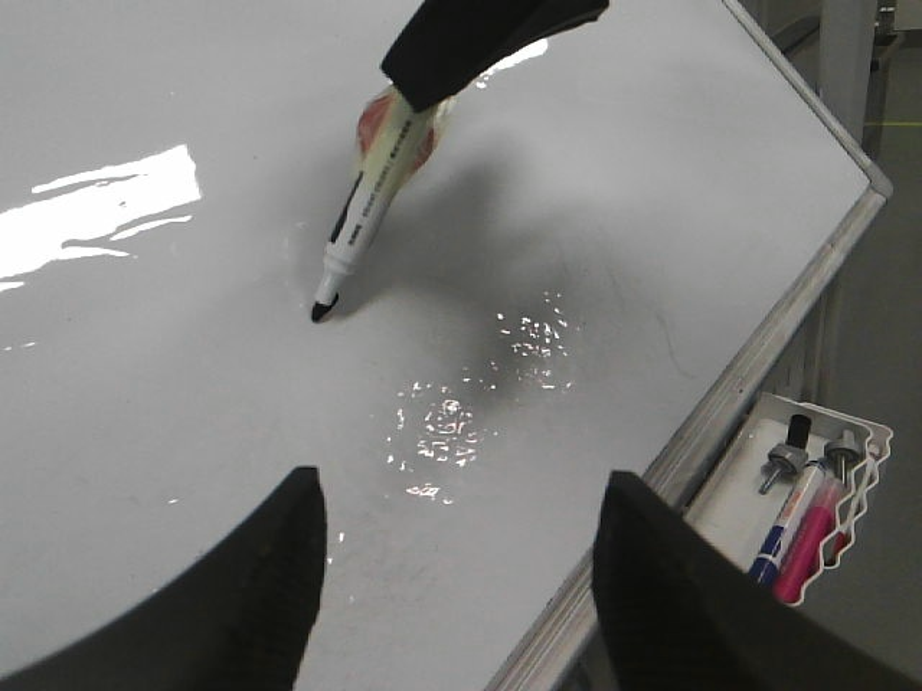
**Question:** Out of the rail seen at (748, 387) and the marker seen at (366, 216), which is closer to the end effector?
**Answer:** The marker is the nearer one.

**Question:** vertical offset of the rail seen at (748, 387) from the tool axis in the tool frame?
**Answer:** Go 9.9 cm down.

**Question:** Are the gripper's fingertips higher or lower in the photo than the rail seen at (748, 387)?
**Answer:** The gripper's fingertips are lower in the photo.

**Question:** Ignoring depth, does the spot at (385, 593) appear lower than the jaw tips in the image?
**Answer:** Yes.

